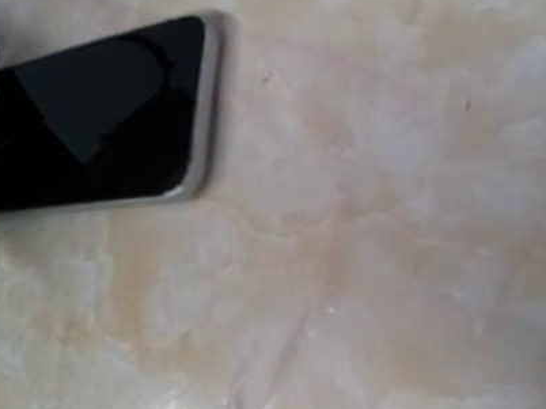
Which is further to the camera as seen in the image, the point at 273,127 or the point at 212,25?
the point at 212,25

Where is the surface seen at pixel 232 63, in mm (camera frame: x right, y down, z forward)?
(-15, -51, 250)

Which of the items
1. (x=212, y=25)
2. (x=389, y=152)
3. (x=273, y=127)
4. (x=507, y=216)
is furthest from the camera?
(x=212, y=25)

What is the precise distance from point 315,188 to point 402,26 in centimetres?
5.9

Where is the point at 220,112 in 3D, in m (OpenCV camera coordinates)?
(-0.019, -0.033, 0.247)

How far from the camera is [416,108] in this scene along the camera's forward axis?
20.8cm

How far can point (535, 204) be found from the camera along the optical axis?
18.2 cm

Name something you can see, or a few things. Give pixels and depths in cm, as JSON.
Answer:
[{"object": "phone", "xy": [99, 116], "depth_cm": 26.9}]

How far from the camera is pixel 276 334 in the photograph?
0.214 meters

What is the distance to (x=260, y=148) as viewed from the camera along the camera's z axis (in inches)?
9.23

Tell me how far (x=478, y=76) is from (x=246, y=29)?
91 millimetres

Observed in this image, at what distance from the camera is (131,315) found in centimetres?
24.7

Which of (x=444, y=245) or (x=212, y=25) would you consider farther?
(x=212, y=25)

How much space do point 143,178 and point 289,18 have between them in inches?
3.03

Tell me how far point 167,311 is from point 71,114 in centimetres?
9.5

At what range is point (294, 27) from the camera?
0.239 metres

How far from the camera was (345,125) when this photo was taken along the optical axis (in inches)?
8.63

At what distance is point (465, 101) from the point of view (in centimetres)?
20.0
